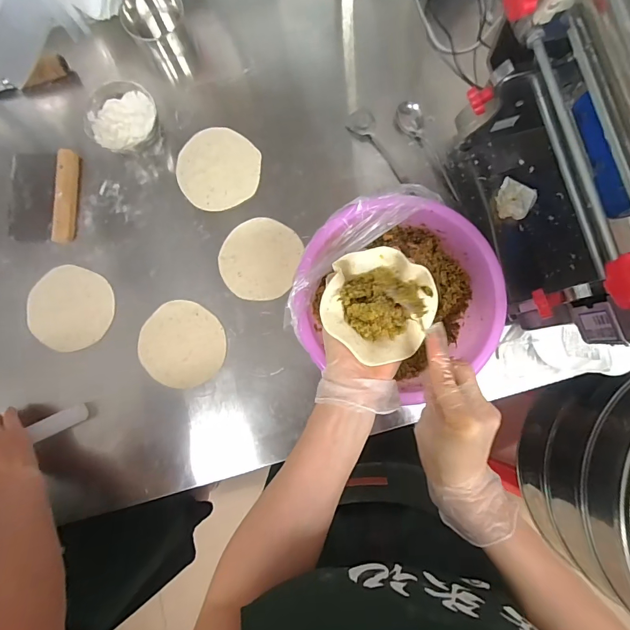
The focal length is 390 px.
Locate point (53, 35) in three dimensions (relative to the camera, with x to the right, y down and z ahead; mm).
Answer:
(-416, -448, 634)

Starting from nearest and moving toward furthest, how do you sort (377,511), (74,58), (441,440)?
(441,440), (377,511), (74,58)

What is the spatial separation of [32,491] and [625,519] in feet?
2.697

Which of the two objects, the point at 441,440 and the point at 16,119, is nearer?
the point at 441,440

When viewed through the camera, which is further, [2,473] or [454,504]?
[2,473]

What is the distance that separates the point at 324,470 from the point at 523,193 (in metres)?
0.521

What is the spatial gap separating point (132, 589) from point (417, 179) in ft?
2.834

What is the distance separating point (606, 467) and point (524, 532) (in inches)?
14.74

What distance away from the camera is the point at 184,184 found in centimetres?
63.7

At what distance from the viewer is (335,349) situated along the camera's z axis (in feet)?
1.267

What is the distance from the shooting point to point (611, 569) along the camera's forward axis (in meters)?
0.613

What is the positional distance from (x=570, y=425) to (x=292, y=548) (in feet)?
2.106

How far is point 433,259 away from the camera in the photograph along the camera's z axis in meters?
0.567

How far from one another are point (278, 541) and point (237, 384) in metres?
0.291

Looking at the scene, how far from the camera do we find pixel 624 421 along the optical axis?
60.3 cm

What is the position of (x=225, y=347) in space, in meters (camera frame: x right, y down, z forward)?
(-0.138, 0.050, 0.615)

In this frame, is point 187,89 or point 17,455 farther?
point 187,89

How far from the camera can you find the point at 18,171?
0.657 metres

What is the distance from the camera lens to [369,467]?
0.533m

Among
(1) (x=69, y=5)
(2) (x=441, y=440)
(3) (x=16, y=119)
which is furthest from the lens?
(3) (x=16, y=119)

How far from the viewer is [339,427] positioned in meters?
0.370

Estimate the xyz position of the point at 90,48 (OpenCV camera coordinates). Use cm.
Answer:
(-38.9, -46.4, 68.8)

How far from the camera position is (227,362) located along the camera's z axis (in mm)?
613
